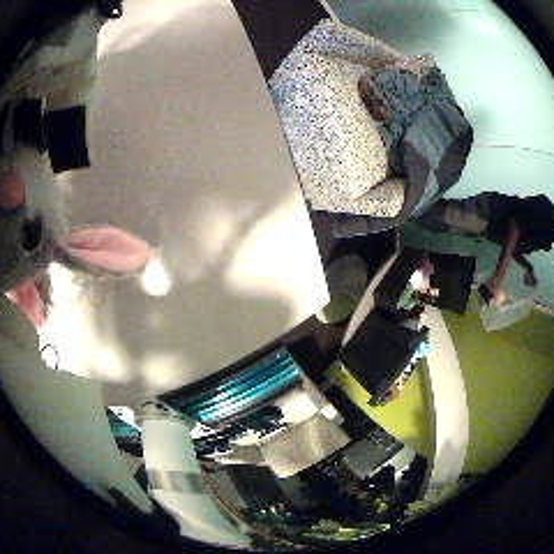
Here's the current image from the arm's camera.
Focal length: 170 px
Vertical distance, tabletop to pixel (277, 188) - 0cm
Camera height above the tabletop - 16cm
